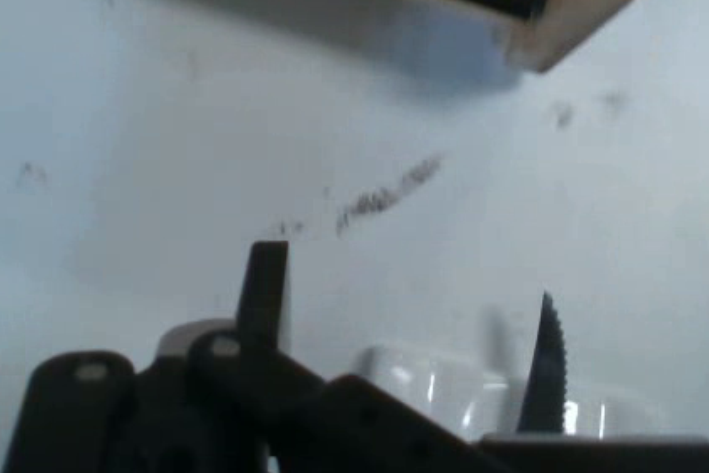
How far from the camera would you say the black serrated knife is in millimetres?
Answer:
roughly 354 millimetres
